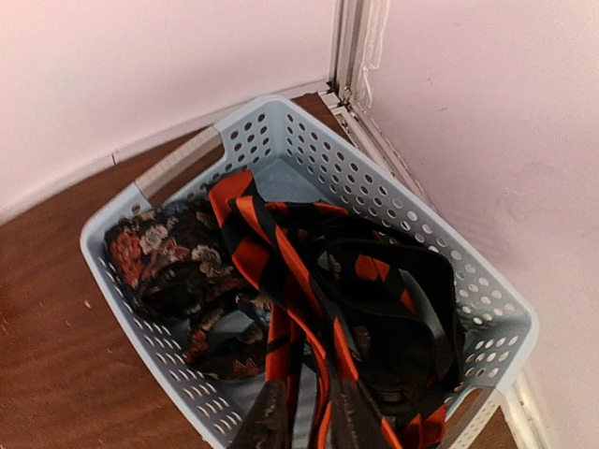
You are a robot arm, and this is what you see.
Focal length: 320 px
The basket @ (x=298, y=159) sits 30.9 cm from the camera.
The in-plane displacement between the gripper axis and the basket amounts to 0.7 cm to the left and 2.1 cm up.
